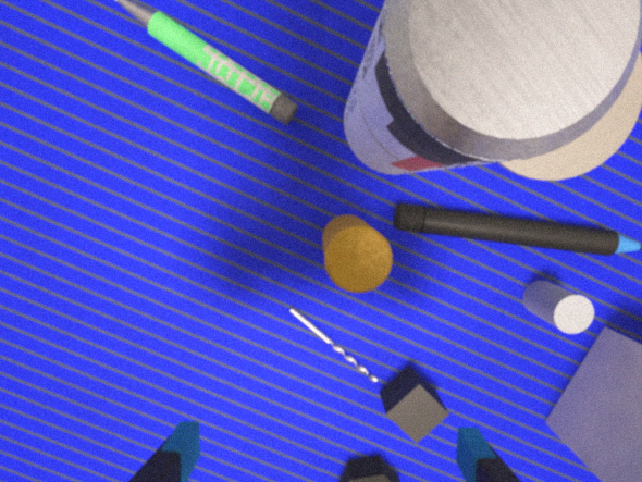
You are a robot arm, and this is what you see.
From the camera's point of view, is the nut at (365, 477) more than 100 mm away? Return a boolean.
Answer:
True
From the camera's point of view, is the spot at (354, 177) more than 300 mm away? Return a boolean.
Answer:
False
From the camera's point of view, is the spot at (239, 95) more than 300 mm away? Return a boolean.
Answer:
False
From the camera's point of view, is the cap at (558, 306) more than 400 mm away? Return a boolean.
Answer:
False
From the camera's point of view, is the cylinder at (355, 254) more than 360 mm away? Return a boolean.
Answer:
False
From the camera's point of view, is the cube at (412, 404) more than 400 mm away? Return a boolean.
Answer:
False
